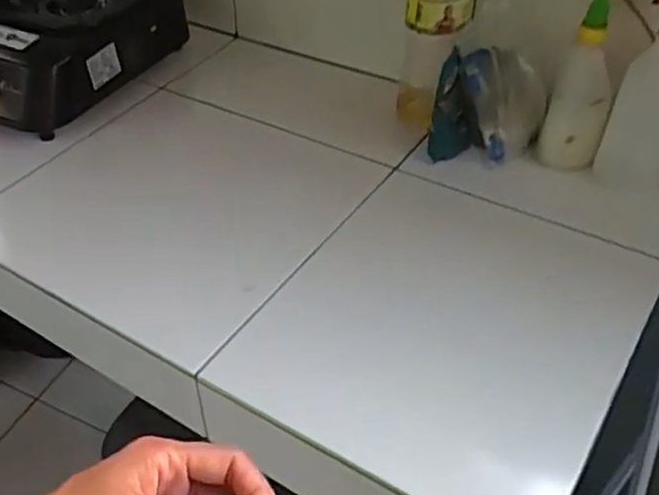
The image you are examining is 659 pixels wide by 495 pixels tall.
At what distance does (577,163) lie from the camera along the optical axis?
0.91 metres

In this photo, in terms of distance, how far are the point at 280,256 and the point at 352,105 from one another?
0.29m

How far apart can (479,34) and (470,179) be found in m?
0.17

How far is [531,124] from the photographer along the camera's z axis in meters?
0.91

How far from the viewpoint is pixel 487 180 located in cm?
92.5

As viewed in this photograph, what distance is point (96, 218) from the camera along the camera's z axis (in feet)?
4.00

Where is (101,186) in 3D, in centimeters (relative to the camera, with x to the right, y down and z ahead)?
(-38.7, -10.4, 117.1)

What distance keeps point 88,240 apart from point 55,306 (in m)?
0.50

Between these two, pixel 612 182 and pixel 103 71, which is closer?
pixel 612 182

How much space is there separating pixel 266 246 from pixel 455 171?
0.38 metres

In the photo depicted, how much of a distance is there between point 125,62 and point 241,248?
0.35 m

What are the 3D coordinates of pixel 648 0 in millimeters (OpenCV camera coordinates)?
(348, -271, 832)

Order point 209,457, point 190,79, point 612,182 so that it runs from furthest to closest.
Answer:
point 190,79, point 612,182, point 209,457

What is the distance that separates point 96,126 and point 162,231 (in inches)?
10.25

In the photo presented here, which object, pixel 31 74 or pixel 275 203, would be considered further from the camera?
pixel 275 203

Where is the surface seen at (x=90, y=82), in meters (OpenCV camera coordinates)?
(-0.340, -0.234, 0.984)

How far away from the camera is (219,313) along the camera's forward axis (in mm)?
1250

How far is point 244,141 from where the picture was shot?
1.07 metres

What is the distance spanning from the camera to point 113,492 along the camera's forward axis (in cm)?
31.3

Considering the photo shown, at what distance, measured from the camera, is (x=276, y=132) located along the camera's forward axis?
1.04 m

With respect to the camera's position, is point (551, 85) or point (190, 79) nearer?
point (551, 85)

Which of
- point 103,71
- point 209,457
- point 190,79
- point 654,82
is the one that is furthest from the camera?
point 190,79

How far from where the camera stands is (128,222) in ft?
4.00
